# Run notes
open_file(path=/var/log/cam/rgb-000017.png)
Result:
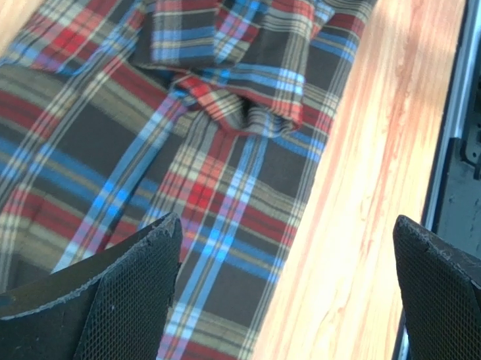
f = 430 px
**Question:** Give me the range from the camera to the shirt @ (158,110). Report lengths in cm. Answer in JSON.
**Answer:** {"result_cm": 35.0}

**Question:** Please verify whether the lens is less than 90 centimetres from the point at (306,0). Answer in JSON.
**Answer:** {"result": true}

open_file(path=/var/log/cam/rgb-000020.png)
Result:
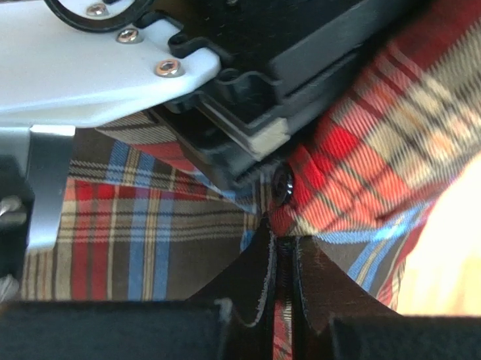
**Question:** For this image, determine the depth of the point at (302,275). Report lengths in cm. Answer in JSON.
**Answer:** {"result_cm": 9.2}

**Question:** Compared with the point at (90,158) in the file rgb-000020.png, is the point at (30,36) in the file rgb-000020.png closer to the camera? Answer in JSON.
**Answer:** {"result": true}

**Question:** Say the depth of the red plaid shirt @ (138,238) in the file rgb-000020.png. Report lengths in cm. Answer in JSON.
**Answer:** {"result_cm": 24.5}

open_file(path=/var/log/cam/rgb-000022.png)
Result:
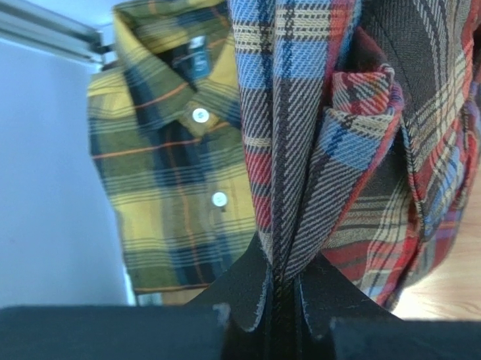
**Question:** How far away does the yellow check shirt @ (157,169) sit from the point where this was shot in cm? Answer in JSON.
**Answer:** {"result_cm": 39.7}

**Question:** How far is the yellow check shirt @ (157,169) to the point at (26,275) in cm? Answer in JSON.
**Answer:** {"result_cm": 15.5}

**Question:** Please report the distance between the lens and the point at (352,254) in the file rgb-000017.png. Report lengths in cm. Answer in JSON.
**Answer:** {"result_cm": 41.9}

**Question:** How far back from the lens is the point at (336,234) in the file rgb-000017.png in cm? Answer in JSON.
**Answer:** {"result_cm": 41.6}

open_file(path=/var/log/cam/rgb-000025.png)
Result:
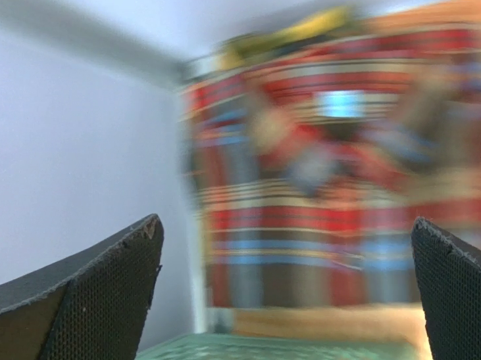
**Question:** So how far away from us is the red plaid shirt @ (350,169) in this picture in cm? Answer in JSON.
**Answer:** {"result_cm": 37.5}

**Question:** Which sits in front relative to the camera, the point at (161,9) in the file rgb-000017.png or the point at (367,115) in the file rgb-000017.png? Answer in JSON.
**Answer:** {"result": "point at (161,9) in the file rgb-000017.png"}

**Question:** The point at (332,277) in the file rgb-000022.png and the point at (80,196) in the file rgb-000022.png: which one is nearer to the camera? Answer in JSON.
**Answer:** {"result": "point at (332,277) in the file rgb-000022.png"}

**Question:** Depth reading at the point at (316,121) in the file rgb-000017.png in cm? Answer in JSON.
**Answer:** {"result_cm": 40.3}

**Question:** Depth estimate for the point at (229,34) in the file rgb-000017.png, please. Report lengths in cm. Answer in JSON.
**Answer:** {"result_cm": 36.0}

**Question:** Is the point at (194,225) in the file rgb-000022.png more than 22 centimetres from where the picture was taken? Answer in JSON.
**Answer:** {"result": true}

